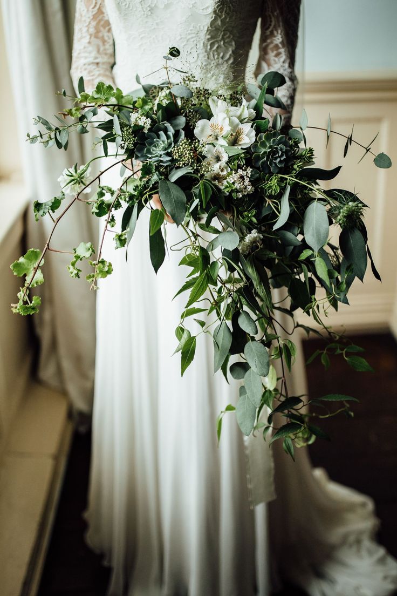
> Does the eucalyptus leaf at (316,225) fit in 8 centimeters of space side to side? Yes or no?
yes
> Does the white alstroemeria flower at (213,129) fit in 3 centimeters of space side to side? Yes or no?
no
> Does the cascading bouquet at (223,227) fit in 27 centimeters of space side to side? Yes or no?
no
